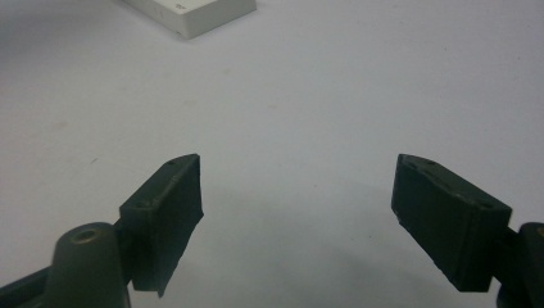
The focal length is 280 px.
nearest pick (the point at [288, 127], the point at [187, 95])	point at [288, 127]
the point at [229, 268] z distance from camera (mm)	119
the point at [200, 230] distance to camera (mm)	132
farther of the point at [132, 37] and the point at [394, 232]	point at [132, 37]
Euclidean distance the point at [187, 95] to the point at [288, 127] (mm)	81
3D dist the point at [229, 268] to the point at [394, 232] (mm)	75
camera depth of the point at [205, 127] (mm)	179
